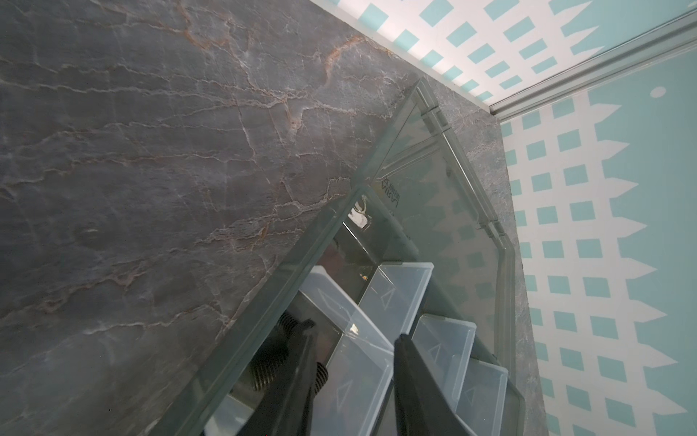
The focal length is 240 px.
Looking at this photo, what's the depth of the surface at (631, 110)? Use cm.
38.1 cm

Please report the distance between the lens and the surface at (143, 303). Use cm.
12.0 cm

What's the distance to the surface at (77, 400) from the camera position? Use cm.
10.3 cm

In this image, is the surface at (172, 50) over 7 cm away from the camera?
Yep

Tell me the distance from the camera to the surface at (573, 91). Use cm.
43.2 cm

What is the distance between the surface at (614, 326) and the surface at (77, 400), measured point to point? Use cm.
61.8 cm

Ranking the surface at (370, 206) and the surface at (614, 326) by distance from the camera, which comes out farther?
The surface at (614, 326)

